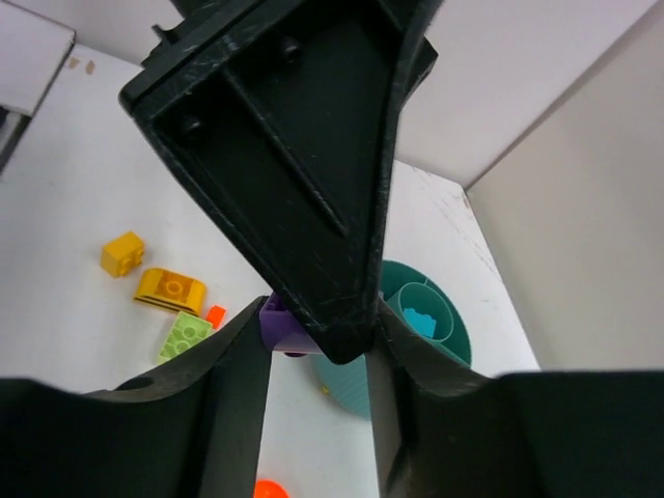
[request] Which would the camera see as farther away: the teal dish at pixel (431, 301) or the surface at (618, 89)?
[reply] The surface at (618, 89) is further away.
